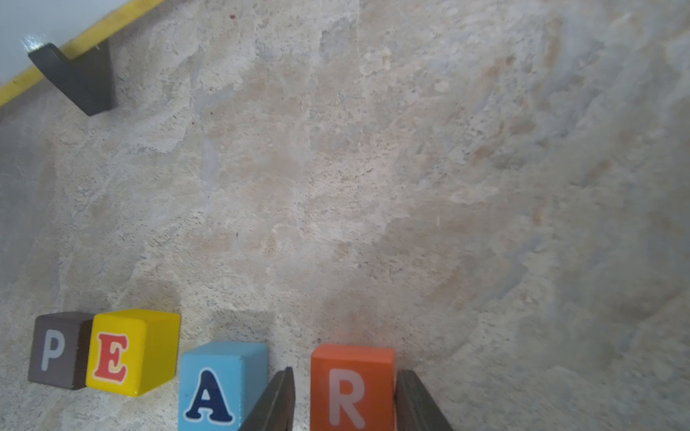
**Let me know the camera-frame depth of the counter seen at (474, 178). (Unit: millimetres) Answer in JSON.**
{"estimate_mm": 113}

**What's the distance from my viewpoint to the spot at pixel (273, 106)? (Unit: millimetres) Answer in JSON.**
{"estimate_mm": 140}

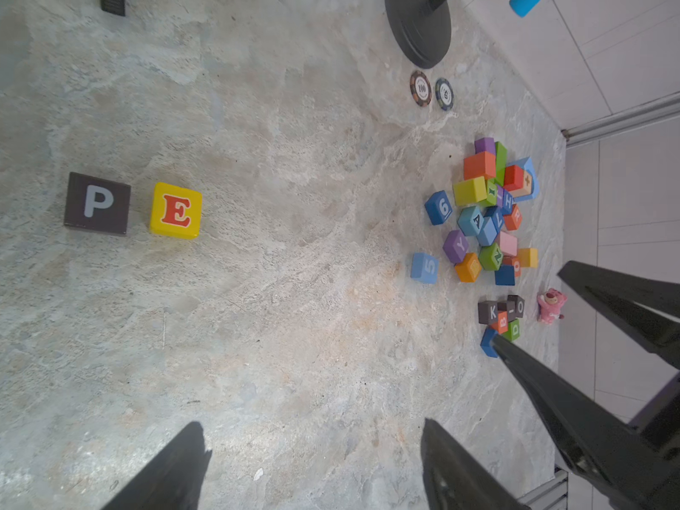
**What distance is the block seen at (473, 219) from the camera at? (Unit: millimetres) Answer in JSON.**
{"estimate_mm": 414}

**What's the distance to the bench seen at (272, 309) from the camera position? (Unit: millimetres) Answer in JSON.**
{"estimate_mm": 235}

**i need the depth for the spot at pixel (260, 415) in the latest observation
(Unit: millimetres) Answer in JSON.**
{"estimate_mm": 222}

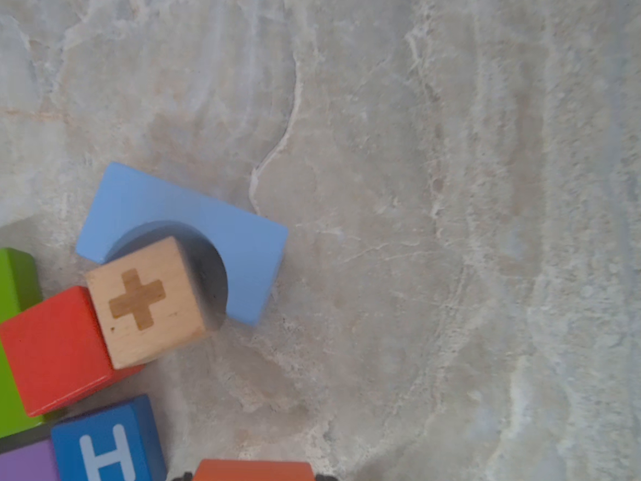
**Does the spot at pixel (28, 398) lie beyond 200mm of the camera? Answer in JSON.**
{"estimate": false}

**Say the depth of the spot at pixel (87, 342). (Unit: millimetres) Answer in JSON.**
{"estimate_mm": 99}

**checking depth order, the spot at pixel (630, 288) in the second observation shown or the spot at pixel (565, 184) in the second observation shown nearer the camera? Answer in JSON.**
{"estimate": "spot at pixel (630, 288) in the second observation shown"}

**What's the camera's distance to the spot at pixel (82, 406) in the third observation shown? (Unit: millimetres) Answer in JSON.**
{"estimate_mm": 119}

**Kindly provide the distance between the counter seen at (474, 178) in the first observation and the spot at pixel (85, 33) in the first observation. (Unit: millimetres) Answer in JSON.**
{"estimate_mm": 201}

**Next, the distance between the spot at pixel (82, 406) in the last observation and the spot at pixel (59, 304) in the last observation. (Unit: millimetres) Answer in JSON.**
{"estimate_mm": 45}

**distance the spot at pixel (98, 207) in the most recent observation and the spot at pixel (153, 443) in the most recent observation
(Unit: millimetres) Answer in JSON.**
{"estimate_mm": 77}

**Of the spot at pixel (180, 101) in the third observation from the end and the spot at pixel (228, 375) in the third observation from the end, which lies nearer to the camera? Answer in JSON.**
{"estimate": "spot at pixel (228, 375) in the third observation from the end"}

